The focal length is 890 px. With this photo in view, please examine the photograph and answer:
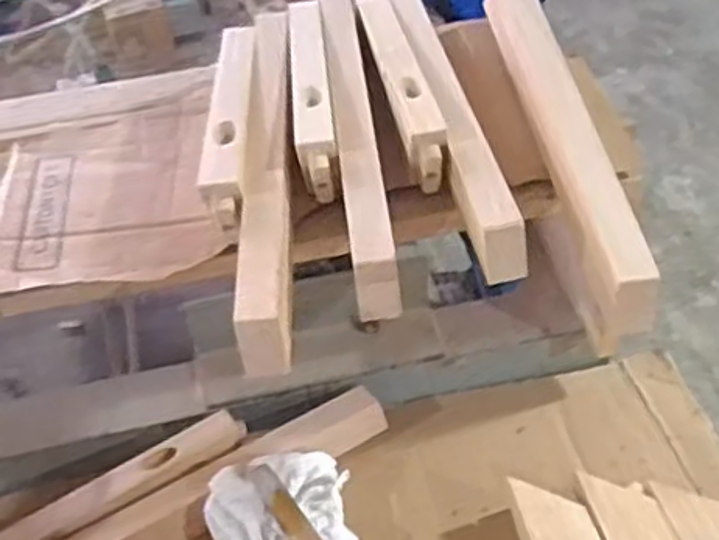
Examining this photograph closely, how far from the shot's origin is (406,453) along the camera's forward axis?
2.942 ft

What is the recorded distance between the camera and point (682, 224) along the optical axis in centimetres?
228.2

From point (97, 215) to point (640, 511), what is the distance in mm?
515

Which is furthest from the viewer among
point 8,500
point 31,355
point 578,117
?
point 31,355

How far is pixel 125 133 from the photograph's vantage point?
84.8cm

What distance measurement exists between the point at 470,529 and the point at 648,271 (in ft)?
1.061

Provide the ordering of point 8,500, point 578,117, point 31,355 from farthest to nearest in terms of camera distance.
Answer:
point 31,355
point 8,500
point 578,117

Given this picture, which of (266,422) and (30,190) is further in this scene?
(266,422)

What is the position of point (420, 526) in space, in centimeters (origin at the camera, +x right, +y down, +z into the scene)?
(5.8, 23.9, 80.0)

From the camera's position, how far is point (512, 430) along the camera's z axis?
89.1cm

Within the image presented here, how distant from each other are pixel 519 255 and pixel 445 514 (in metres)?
0.308

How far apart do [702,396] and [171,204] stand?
1.428m

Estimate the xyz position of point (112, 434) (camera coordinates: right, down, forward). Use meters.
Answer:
(-0.238, 0.162, 0.869)

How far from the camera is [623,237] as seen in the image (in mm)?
610

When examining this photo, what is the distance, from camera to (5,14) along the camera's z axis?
155.6 centimetres

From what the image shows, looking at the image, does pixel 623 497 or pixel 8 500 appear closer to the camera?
pixel 623 497

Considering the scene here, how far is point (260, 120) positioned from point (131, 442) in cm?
34.4

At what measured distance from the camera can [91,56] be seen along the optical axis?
4.549 feet

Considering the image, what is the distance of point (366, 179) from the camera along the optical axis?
2.194ft

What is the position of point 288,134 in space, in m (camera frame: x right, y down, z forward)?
(-0.054, -0.104, 0.727)

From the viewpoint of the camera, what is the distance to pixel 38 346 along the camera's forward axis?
230.4cm

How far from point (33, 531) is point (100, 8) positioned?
2.886 feet

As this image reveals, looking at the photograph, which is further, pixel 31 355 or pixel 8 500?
pixel 31 355
